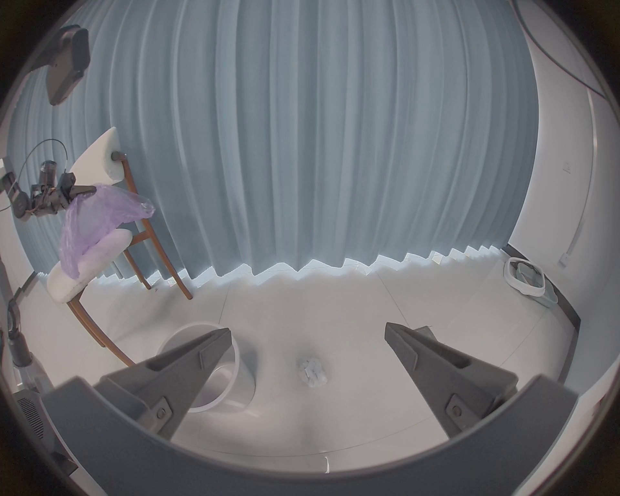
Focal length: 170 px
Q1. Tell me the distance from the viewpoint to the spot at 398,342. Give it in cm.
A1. The camera is 8 centimeters from the spot at 398,342.

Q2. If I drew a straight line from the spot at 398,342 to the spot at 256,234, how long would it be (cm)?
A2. Roughly 72 centimeters.

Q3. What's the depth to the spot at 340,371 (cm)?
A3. 47 centimeters or so.

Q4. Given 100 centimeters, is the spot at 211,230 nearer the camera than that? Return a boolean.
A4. True

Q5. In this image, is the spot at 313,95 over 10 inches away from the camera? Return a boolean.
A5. True

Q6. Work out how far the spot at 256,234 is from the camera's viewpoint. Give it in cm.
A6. Roughly 73 centimeters.

